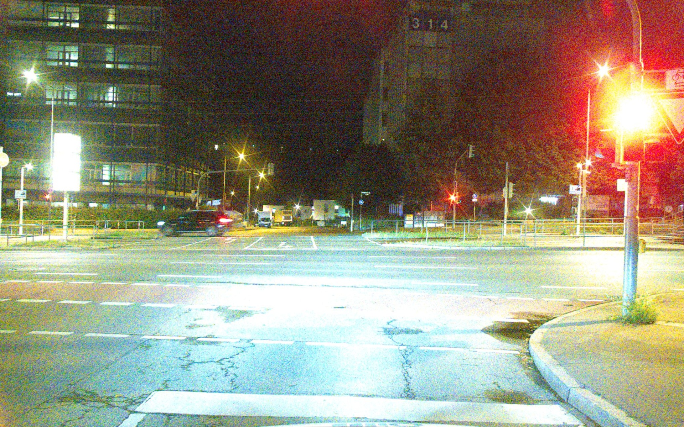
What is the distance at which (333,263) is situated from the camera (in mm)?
17419

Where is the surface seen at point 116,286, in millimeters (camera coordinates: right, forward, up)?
(-4681, 11644, -1476)

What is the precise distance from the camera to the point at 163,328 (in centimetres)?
764

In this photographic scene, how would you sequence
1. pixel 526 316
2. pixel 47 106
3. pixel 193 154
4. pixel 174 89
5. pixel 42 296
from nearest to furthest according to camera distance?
pixel 526 316
pixel 42 296
pixel 47 106
pixel 174 89
pixel 193 154

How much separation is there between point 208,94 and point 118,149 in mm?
23103

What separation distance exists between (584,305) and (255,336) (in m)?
6.42

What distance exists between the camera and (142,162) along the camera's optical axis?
59.0 metres

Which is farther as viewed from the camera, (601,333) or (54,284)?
(54,284)

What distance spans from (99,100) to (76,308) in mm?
55601

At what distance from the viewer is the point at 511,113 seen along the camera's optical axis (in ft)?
175

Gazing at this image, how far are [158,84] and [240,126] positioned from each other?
35.5 metres

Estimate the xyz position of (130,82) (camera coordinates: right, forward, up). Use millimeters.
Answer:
(-22288, 59012, 12504)

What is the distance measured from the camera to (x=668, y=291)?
12699 millimetres

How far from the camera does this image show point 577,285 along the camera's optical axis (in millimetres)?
13562

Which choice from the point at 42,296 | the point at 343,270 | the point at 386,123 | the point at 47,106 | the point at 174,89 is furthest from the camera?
the point at 386,123

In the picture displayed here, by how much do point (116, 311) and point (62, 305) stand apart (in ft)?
3.23

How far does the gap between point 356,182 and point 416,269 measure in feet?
141

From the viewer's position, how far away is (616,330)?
25.8 ft

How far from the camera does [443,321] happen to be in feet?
28.2

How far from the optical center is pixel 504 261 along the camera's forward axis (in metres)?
19.0

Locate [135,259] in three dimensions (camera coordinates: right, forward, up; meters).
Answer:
(-6.98, 18.95, -1.55)

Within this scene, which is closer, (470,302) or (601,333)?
(601,333)

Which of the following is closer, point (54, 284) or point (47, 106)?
point (54, 284)
